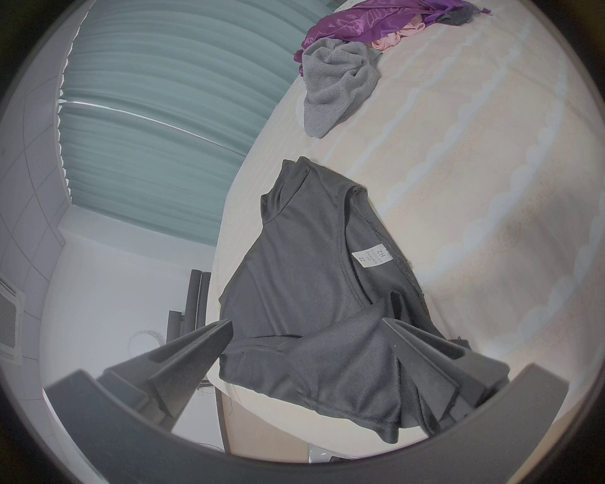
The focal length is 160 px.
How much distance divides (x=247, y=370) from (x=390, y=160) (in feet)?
1.425

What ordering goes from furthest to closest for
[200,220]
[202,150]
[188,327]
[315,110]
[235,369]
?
[200,220], [188,327], [202,150], [235,369], [315,110]

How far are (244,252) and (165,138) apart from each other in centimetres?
160.6

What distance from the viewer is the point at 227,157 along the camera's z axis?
1.419 meters

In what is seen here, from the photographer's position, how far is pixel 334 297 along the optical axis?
172 millimetres

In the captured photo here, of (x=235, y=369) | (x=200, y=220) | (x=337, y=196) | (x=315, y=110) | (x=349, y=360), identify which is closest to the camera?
(x=349, y=360)

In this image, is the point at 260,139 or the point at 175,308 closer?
the point at 260,139

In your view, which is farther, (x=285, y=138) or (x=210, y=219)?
(x=210, y=219)

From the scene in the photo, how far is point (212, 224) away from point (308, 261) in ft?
7.582

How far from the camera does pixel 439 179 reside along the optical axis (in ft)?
0.370

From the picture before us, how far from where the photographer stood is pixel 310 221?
0.787 ft

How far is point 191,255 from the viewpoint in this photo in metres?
2.208

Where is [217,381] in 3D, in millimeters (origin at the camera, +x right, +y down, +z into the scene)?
(-315, 520, 452)

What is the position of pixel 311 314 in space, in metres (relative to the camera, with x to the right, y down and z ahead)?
(0.012, 0.089, 0.192)

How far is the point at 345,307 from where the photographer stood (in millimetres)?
156

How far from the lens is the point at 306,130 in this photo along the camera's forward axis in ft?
1.011

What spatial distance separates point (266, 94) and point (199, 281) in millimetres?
2393

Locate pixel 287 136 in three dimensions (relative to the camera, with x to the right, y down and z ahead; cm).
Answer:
(-4.6, -33.0, 45.8)

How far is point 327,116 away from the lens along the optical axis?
24.7 centimetres

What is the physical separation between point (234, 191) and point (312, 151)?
942 millimetres

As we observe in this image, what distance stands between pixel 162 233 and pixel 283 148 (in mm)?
2575

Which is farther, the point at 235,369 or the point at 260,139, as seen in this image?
the point at 260,139

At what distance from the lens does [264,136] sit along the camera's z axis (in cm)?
82.2
